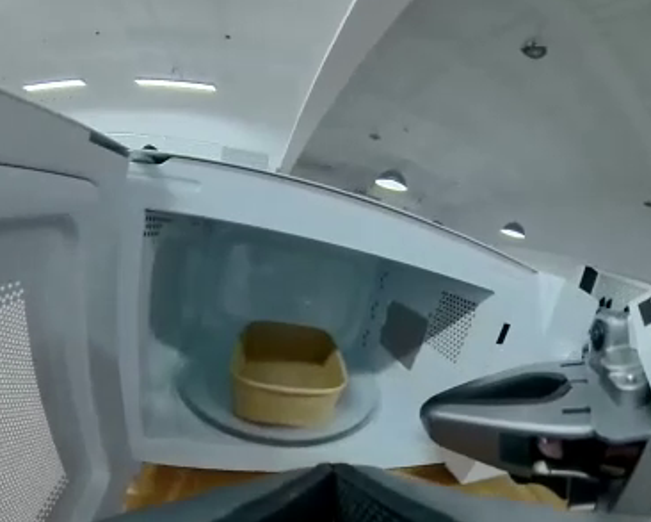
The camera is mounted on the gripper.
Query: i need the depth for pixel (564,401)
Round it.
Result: approximately 0.09 m
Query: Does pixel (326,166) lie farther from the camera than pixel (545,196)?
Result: yes
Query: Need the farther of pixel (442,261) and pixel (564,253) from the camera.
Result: pixel (564,253)
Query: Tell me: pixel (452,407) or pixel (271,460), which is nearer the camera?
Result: pixel (452,407)
